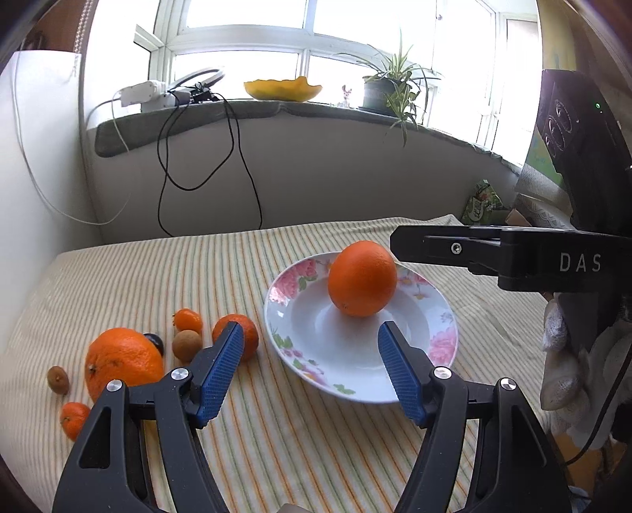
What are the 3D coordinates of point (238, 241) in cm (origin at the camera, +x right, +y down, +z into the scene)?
(-9.9, -2.7, 32.1)

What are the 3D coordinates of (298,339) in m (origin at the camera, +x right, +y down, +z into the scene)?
(-0.011, 0.062, 0.188)

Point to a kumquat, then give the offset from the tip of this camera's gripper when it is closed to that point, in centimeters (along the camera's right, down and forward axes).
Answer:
(189, 320), offset (-10.6, 1.6, 5.7)

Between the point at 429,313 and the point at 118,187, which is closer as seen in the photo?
the point at 429,313

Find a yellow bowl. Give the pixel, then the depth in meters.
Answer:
(283, 89), 0.418 meters

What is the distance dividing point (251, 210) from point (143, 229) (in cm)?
26.3

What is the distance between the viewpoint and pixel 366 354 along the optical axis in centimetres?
19.3

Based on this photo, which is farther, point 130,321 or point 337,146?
point 337,146

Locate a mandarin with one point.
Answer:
[247,336]

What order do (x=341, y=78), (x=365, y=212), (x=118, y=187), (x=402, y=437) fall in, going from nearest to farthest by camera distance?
(x=402, y=437), (x=118, y=187), (x=365, y=212), (x=341, y=78)

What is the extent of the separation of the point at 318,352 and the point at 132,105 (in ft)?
1.989

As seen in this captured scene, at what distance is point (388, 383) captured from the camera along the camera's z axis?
159 mm

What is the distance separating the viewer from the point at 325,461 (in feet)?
0.399

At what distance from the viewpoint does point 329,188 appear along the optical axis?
1.867ft

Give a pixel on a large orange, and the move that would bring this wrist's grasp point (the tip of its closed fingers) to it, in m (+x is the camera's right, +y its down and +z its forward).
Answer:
[362, 284], offset (0.042, -0.016, 0.065)

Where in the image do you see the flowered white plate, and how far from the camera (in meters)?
[316,343], 0.197 meters

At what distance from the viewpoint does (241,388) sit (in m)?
0.161

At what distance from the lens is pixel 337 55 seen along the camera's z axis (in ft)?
2.985

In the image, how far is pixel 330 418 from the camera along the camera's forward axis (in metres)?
0.149

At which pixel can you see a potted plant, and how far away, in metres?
(389, 93), 0.428 metres

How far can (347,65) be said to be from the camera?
0.968 m

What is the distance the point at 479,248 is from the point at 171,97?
0.585 metres

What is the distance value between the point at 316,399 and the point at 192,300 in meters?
0.156
